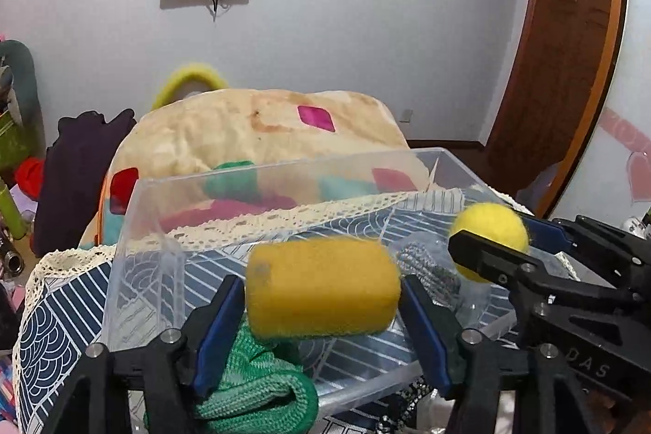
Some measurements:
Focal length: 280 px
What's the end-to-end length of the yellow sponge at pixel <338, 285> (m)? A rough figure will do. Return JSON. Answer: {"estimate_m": 0.06}
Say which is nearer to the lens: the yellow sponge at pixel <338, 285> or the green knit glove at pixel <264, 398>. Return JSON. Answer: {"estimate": "green knit glove"}
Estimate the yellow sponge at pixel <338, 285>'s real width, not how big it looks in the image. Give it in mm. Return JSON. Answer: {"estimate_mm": 39}
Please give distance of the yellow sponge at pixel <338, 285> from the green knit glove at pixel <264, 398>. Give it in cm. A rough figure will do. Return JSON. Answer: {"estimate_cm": 5}
